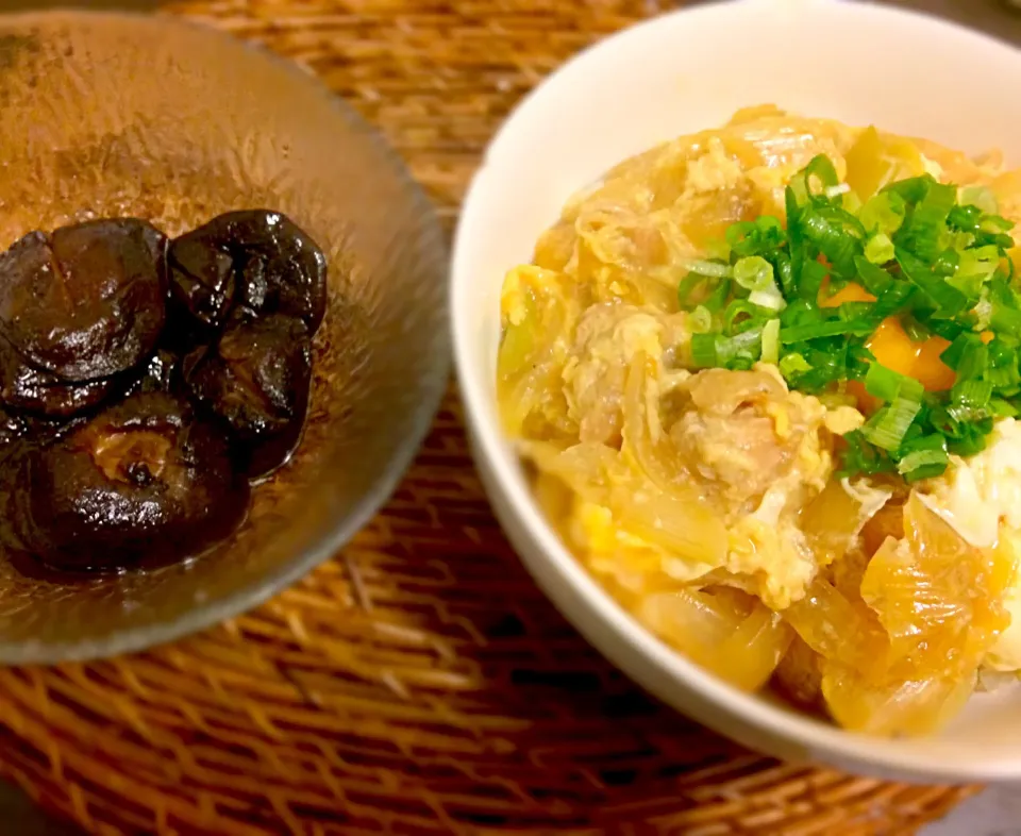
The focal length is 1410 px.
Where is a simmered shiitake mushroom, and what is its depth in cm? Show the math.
Location: (131, 488)
Endpoints: (18, 522), (229, 463)
Size in the image = sqrt((229 - 18)^2 + (522 - 463)^2) = 219 px
Real size ≈ 4.5 cm
Depth = focal length * real size / size in the image = 1410 * 4.5 / 219 = 29.0 cm
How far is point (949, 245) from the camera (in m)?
0.309
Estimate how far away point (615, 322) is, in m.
0.302
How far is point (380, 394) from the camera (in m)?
0.302
